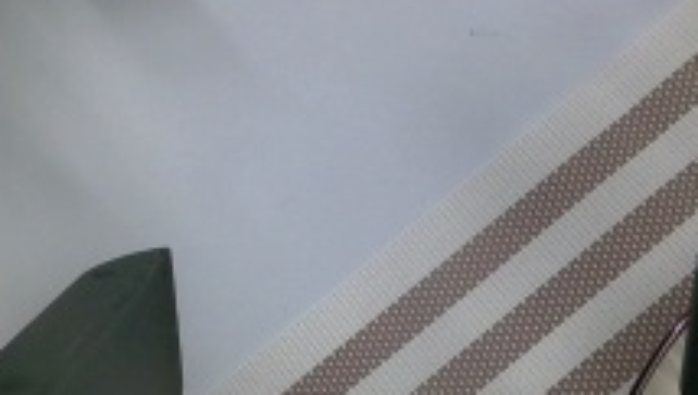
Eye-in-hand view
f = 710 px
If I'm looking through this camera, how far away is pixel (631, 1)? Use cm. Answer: Measured from the camera, pixel (631, 1) is 21.4 centimeters away.
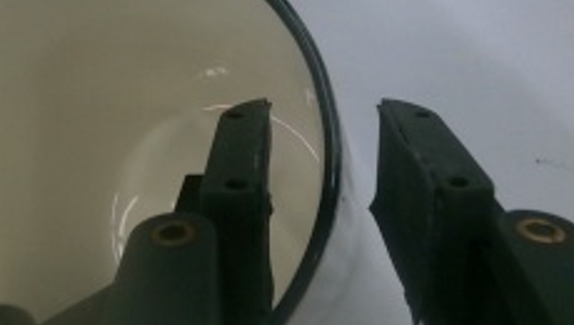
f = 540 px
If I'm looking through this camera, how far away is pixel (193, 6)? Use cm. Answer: Measured from the camera, pixel (193, 6) is 11.9 centimeters away.
